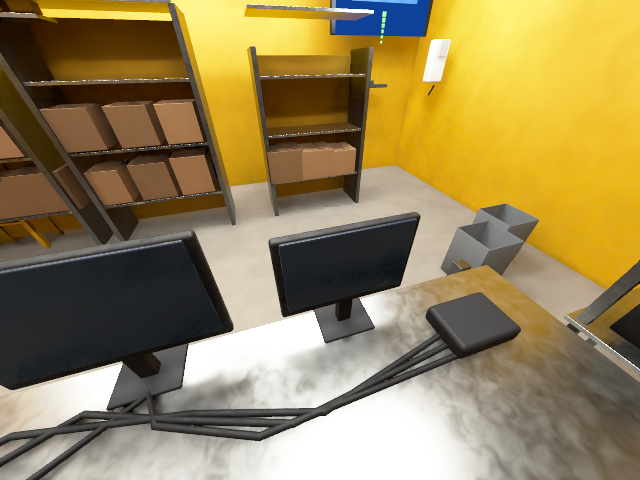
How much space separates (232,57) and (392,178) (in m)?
3.021

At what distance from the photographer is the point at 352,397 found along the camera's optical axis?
737mm

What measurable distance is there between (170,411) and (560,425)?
3.938 ft

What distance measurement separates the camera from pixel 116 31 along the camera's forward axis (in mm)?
2069

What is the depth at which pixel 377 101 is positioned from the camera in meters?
3.898

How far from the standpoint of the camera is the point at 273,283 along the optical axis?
2191 millimetres

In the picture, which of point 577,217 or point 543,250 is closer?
point 577,217

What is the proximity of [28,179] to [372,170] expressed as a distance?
4514 mm

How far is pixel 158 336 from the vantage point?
69.2 centimetres

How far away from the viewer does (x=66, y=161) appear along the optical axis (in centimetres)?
212.3

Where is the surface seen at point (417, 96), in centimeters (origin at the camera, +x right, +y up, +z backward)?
(162.2, 238.7, -381.7)

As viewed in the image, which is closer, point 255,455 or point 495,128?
point 255,455

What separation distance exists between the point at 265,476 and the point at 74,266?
2.301 ft

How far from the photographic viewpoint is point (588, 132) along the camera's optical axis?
2004 millimetres

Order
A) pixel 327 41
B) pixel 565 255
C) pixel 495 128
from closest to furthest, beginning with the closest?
pixel 565 255 < pixel 495 128 < pixel 327 41

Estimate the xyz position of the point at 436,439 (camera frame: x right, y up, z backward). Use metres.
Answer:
(0.339, -0.581, -0.668)

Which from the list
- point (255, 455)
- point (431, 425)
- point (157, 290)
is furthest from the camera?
point (431, 425)

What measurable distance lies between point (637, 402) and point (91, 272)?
161.1cm

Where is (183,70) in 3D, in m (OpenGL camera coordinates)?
(-1.397, 1.735, -2.349)

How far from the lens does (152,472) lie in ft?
2.035

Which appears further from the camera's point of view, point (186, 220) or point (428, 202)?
point (428, 202)

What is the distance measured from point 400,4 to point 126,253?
3.987 meters

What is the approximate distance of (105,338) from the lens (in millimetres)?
637
